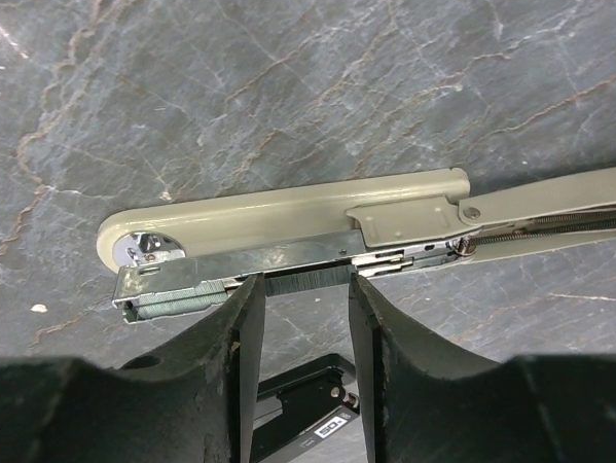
(1) From this vantage point, how far off is pixel 197,35? (in centimetres) Tell me briefly.
Solution: Somewhere near 11.7 centimeters.
(2) Tell me which of pixel 231,328 and pixel 118,251 is more distant from the lens. Answer in a sentence.
Solution: It would be pixel 118,251.
(3) How far off is pixel 87,177 from whoever took this picture? (in centimetres) Tell me briefly.
Solution: 14.7 centimeters.
(4) camera to pixel 128,308 distance pls
(in centimetres) Answer in a sentence.
Solution: It's about 15.0 centimeters away.
(5) Check whether the distance from the camera to pixel 505,78 is below 30 centimeters.
Solution: yep
